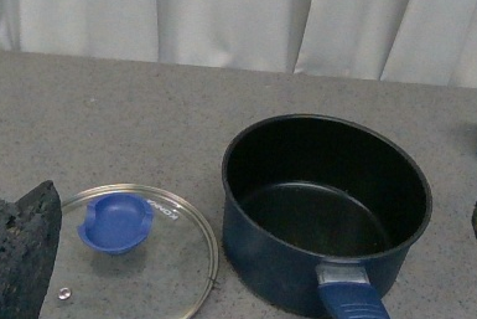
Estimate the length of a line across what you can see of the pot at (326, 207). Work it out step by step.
True span ≈ 13.9 cm
Edges: (224, 247), (402, 262)
Span in pixels = sqrt((402 - 224)^2 + (262 - 247)^2) = 179 px
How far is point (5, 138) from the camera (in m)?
0.559
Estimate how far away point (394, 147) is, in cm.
44.5
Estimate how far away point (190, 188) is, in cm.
50.5
